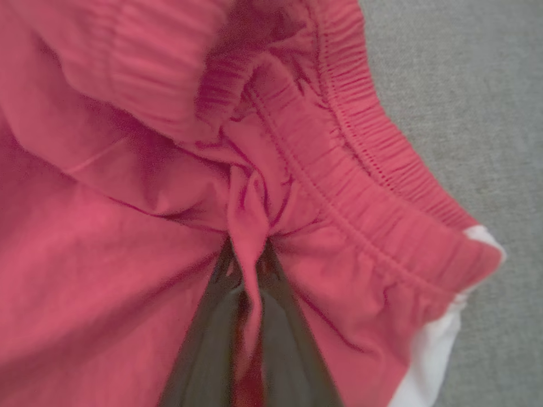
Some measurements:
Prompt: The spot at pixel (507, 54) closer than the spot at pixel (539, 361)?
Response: No

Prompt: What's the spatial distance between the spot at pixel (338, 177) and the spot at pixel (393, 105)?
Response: 1.4 inches

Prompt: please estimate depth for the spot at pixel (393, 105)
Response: 4.1 inches

